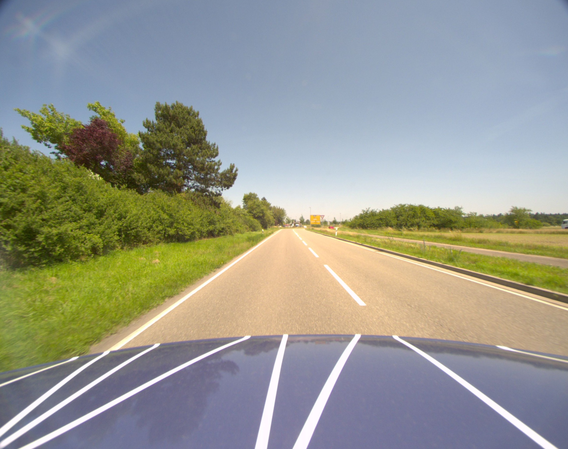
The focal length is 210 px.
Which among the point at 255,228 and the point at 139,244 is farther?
the point at 255,228

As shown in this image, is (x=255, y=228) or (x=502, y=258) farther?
(x=255, y=228)

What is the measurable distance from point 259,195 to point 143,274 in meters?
63.3

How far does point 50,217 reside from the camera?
22.7 feet

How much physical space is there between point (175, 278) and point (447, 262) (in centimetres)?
1008

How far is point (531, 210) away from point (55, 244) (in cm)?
9335

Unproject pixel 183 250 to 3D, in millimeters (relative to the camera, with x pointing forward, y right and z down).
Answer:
(12752, -5979, 1524)

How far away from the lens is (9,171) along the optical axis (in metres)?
7.00

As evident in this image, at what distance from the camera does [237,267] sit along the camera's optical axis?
8.65 m

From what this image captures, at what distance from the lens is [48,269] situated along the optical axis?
21.4ft

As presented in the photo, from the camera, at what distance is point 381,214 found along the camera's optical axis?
6821 centimetres

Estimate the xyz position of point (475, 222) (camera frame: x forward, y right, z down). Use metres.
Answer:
(57.94, 52.20, -0.61)

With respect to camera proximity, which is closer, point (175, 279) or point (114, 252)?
point (175, 279)

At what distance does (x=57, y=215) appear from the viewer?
674 centimetres

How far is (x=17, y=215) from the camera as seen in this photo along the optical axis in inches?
255

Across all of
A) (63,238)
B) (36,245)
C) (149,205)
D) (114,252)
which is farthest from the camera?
(149,205)

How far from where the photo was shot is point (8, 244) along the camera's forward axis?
554 cm

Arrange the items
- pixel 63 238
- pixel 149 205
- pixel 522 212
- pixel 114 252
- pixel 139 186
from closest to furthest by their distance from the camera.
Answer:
pixel 63 238, pixel 114 252, pixel 149 205, pixel 139 186, pixel 522 212

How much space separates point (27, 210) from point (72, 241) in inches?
62.8

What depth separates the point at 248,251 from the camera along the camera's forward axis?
13309 millimetres

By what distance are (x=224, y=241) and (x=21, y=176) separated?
12738 mm

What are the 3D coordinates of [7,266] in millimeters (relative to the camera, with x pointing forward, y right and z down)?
(6039, -7748, 1166)

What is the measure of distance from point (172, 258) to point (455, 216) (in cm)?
6966
